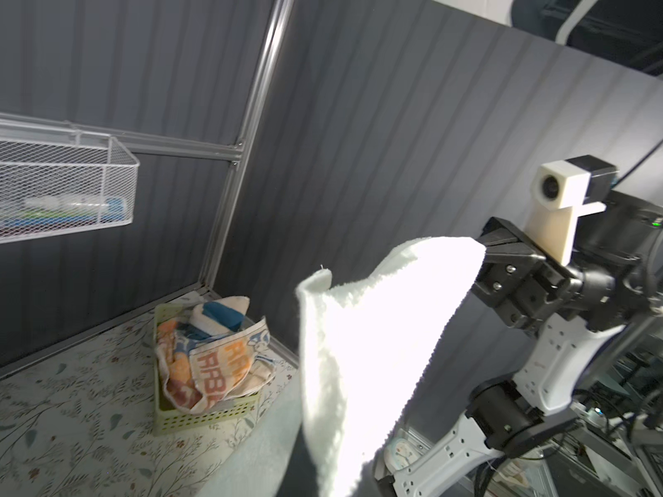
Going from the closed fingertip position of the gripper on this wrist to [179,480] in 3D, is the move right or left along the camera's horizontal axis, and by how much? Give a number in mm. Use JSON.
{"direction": "left", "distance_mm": 281}

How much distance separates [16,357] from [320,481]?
842 mm

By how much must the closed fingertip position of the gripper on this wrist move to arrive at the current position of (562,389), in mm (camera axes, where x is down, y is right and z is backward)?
(147, 350, -334)

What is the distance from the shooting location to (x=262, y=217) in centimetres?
88.0

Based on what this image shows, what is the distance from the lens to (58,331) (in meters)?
0.622

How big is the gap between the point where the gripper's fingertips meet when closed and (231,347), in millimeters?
644

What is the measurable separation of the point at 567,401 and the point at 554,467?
80.6 cm

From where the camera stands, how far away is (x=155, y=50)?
51.4 cm

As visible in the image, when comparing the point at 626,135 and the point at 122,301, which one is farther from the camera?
the point at 122,301

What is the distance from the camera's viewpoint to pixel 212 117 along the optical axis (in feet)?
2.317

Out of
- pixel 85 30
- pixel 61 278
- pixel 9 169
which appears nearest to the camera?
pixel 9 169

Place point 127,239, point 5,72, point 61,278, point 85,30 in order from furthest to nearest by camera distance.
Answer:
point 127,239
point 61,278
point 85,30
point 5,72

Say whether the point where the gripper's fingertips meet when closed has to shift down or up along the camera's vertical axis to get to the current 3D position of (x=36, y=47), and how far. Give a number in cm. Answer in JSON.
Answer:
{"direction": "up", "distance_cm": 31.6}

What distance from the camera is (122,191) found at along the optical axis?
470 mm

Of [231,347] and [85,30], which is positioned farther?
[231,347]

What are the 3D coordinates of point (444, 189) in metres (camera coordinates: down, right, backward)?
(-0.131, 0.269, -0.674)

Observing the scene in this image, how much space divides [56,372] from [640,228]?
0.952 m

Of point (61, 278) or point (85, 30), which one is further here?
point (61, 278)

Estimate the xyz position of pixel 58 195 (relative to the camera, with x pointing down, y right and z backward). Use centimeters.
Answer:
(-7.7, -42.7, -42.5)

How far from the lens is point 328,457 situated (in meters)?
0.066

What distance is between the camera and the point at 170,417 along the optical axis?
0.534 metres

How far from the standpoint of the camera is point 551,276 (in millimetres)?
263

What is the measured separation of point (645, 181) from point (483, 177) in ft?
0.909

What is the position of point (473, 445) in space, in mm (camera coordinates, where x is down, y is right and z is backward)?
(309, 238, -475)

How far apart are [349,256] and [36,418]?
716 millimetres

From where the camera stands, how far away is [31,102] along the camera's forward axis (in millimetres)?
405

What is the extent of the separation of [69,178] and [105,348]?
1.411ft
